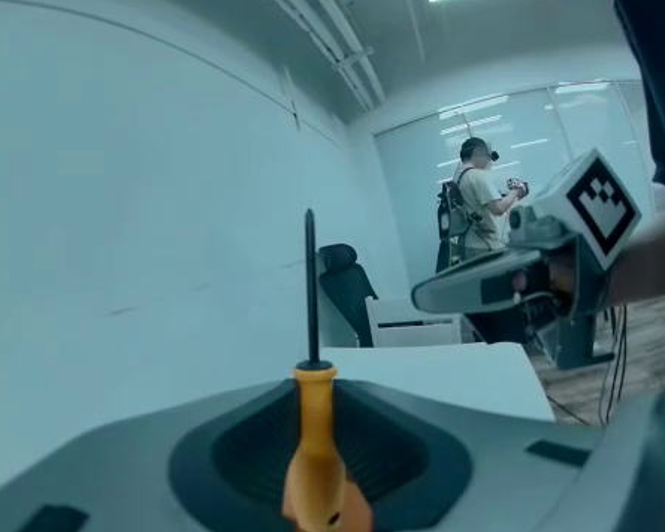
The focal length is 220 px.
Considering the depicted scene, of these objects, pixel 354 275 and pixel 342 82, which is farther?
pixel 342 82

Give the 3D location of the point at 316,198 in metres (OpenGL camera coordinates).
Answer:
(-0.110, 0.466, -1.506)

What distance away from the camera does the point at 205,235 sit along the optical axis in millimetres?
714

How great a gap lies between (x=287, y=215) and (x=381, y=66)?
2674 mm

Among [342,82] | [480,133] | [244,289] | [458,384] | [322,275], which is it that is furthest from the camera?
[342,82]

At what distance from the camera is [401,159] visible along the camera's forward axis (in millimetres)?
2489

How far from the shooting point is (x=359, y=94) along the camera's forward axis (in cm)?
217.8

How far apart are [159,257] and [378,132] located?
2753 mm

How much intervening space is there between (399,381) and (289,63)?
7.814 feet

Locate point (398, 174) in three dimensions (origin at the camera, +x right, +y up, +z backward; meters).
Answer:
(0.781, 1.085, -2.532)

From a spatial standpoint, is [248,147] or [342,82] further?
[342,82]

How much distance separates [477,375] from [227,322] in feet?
2.47

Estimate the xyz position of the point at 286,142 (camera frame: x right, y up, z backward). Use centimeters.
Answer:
(-28.1, 77.4, -129.6)

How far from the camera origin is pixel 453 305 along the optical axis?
16.4 centimetres

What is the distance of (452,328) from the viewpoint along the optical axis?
79.1 cm

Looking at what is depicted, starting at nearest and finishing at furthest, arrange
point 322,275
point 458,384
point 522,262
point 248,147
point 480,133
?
point 522,262 < point 458,384 < point 248,147 < point 322,275 < point 480,133

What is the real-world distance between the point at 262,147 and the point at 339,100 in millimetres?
2232

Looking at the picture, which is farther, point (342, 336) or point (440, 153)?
point (440, 153)

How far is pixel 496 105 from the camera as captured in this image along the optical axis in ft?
6.39

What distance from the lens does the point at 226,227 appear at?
80.2 cm

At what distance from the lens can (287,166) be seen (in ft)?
4.15

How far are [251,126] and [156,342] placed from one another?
1083 millimetres

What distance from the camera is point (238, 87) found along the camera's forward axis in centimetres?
97.0
